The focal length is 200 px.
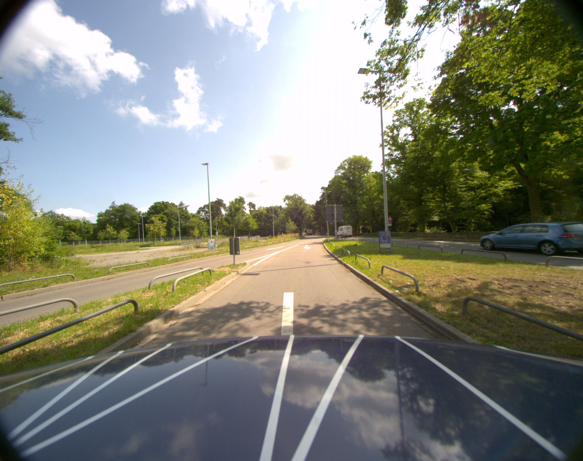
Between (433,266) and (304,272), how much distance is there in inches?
192

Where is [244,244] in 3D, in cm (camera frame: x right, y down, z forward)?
(-671, 161, 2826)

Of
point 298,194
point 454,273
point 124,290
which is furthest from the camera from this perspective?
point 298,194

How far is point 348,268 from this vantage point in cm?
844

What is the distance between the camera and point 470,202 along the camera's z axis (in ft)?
70.2

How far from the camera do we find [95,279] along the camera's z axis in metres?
8.62

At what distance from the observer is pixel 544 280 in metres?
5.08

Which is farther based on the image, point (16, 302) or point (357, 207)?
point (357, 207)

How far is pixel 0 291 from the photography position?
649 cm

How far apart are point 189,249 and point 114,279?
602 inches

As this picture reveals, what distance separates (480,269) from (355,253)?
19.8 ft

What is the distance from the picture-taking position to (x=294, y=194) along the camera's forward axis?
64.2 metres

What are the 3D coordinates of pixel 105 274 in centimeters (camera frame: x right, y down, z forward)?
(-877, 196, 958)

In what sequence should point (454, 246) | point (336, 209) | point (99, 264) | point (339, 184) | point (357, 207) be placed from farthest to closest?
point (339, 184) > point (357, 207) > point (336, 209) > point (454, 246) > point (99, 264)

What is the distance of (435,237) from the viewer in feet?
85.9

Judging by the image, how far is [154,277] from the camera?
8.86 meters

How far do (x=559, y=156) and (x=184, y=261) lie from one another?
26723 mm

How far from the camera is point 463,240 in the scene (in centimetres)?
2055

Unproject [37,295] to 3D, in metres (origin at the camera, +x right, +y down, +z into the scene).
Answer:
(-8.37, 2.05, 6.72)

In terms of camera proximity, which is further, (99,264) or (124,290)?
(99,264)

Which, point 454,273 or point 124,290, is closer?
point 454,273

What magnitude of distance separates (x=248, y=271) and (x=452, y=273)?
24.1 ft

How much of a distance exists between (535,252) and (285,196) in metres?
72.0
